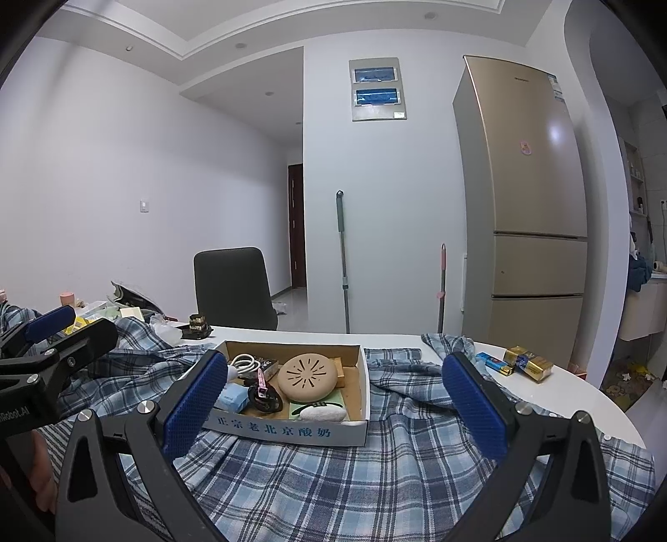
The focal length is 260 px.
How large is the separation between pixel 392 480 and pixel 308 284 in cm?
142.5

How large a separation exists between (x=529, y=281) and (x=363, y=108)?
1.314 m

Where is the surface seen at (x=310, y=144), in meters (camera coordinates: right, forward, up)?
(-0.133, 1.439, 0.836)

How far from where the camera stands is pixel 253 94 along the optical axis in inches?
80.97

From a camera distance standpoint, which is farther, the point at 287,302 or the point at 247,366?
the point at 287,302

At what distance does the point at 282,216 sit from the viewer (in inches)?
161.38

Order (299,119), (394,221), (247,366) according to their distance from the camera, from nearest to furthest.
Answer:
(247,366) → (394,221) → (299,119)

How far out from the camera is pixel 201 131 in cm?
207.1

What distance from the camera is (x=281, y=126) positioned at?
3.068 meters

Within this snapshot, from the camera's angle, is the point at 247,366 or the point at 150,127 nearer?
the point at 247,366

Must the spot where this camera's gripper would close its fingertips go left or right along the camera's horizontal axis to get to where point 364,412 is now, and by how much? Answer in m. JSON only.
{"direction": "right", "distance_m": 0.033}

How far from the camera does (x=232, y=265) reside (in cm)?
113.8

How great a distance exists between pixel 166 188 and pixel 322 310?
168.1 cm

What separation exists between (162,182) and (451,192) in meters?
2.179

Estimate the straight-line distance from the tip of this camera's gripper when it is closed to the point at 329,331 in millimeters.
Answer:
1494

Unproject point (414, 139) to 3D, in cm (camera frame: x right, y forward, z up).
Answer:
(48.3, 128.0, 81.1)

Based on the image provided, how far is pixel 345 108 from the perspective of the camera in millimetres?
1342

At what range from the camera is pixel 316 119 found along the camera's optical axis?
139.9 cm

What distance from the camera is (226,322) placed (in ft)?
3.948

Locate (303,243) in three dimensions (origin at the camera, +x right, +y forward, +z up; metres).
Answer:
(-0.492, 4.336, 0.597)

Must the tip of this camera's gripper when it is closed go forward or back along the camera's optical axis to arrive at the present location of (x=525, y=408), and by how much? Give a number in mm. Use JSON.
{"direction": "back", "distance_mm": 70}

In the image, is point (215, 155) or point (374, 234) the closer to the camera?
point (374, 234)

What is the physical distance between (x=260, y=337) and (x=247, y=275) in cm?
68.1

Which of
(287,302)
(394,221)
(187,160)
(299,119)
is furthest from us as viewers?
(287,302)

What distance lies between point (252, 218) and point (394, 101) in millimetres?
2445

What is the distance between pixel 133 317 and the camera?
386 mm

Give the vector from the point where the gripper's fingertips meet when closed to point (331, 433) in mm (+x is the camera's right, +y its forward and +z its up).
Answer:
(-2, 95, -120)
